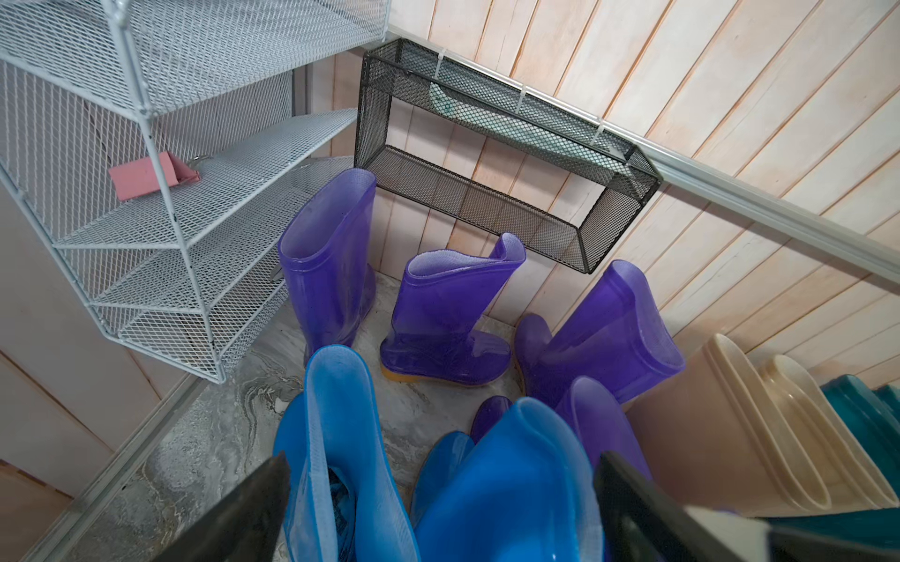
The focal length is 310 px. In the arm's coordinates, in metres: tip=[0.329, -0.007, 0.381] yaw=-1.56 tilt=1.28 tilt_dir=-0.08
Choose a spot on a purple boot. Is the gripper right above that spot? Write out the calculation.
Purple boot: at (614, 344)
Where the gripper would land: below the picture
Error right in the picture ≈ 0.246 m
Error up in the picture ≈ 0.182 m
Picture right, in the arm's axes = (cos(yaw), sin(yaw)) = (cos(-1.56), sin(-1.56)) = (0.011, -1.000)
Picture up, in the arm's axes = (-sin(yaw), cos(yaw)) = (1.000, 0.011)
Move = error right · picture right + error up · picture up = 0.246 · (0.011, -1.000) + 0.182 · (1.000, 0.011) = (0.185, -0.244) m
Goal = tip + move = (0.329, -0.007) + (0.185, -0.244) = (0.514, -0.251) m
Length of the move = √(0.185² + (-0.244)²) = 0.306 m
Lined up (within 0.02 m)? 0.306 ≥ 0.02, so no
